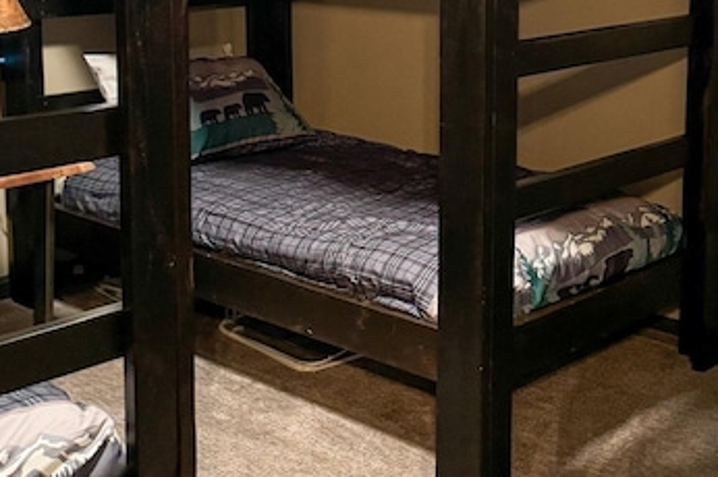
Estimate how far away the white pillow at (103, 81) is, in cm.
375.6
